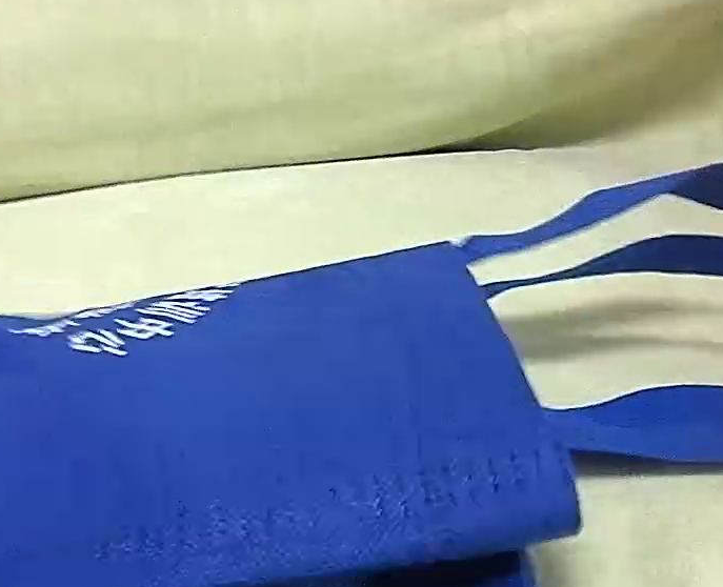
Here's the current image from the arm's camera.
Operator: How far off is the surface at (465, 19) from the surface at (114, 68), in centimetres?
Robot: 23.4
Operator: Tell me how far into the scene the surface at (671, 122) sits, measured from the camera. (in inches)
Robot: 19.5
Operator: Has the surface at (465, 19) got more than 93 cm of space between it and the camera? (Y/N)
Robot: N
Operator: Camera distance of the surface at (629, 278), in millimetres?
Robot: 275
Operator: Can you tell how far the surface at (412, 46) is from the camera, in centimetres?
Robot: 48.4
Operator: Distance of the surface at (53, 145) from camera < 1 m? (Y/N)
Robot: Y
